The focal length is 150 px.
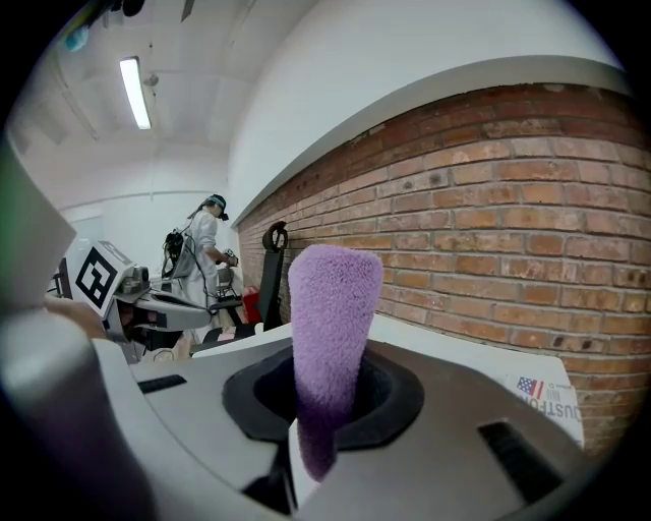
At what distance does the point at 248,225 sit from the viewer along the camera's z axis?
75.37 inches

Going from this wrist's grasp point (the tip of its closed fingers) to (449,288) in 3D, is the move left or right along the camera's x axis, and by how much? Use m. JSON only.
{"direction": "right", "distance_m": 0.353}

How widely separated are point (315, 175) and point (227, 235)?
251.5cm

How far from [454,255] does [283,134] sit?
37.92 inches

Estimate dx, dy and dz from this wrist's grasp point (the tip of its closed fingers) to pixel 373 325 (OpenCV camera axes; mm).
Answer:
(168, 173, 383)

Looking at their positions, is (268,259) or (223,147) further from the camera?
(223,147)

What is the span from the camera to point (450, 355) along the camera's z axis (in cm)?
28.6

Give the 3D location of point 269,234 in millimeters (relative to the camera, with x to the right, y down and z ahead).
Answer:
(-286, -122, 732)

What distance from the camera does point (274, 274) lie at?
27.31 inches

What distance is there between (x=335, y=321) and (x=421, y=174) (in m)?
0.508

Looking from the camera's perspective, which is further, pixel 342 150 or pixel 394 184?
pixel 342 150

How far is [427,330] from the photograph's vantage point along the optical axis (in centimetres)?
41.0

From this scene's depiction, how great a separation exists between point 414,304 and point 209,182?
344.5cm

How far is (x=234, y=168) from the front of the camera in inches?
73.68

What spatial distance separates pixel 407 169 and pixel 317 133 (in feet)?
1.176

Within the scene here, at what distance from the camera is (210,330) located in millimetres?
936

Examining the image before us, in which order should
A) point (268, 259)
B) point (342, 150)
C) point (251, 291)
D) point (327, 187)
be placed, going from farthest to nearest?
point (251, 291), point (268, 259), point (327, 187), point (342, 150)

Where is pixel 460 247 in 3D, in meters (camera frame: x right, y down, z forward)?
(0.356, -0.030, 0.333)

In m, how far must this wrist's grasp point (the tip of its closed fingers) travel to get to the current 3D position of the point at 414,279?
0.439

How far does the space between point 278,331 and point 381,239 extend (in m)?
0.477

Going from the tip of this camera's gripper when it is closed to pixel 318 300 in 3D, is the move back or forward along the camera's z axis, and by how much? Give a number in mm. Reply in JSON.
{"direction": "back", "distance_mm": 41}

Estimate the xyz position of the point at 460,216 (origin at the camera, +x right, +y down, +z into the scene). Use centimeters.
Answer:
(35.4, -11.3, 32.4)

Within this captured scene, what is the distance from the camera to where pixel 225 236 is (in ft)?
8.244

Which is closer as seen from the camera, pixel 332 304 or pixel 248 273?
pixel 332 304

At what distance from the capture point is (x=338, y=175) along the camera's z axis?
636mm

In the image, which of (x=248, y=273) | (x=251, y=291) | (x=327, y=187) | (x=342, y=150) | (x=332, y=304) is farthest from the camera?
(x=248, y=273)

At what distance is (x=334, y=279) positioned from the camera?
0.065 meters
